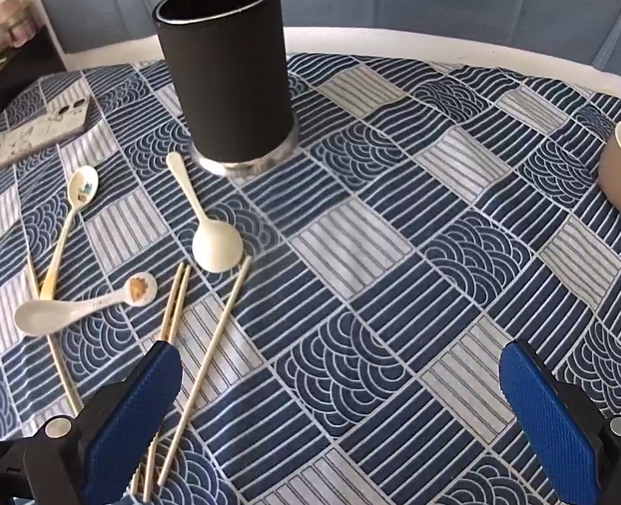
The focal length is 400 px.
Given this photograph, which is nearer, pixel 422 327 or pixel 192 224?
pixel 422 327

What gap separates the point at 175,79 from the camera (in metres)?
0.294

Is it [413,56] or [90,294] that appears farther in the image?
[413,56]

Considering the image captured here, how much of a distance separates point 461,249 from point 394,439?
163 millimetres

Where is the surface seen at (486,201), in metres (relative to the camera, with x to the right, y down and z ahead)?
(0.158, -0.046, 0.330)

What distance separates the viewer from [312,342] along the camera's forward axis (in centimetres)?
28.3

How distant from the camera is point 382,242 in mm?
321

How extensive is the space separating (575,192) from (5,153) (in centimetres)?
70.9

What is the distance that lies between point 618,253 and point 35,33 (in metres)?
0.919

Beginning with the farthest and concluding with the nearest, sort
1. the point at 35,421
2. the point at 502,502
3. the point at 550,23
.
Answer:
the point at 550,23 → the point at 35,421 → the point at 502,502

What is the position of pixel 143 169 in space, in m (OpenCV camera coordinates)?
(-0.178, -0.086, 0.387)

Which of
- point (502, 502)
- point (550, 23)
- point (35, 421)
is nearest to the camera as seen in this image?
point (502, 502)

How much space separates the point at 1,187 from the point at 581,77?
2.725 feet

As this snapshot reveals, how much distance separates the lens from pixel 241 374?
0.889ft

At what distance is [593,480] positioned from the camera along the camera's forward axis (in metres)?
0.053

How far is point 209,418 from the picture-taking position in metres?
0.258

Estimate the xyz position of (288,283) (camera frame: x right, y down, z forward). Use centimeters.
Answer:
(-1.8, 2.4, 30.9)

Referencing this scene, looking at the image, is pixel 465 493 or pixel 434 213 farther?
pixel 434 213

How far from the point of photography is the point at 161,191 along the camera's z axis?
1.206 feet

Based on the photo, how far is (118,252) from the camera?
335 mm

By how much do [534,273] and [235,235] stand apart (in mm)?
252

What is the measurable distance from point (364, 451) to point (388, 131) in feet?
0.977

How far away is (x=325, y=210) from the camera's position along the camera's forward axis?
340mm
